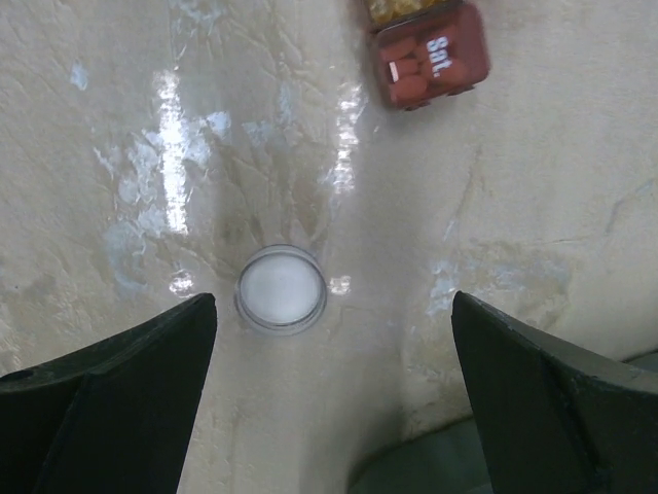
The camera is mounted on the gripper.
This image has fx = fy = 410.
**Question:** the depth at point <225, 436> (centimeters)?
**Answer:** 21.0

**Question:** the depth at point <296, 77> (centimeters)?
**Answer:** 16.3

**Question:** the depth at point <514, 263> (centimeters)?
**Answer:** 20.0

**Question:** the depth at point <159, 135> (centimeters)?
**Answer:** 16.3

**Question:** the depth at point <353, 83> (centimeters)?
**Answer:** 16.6

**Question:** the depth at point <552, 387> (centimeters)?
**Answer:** 8.0

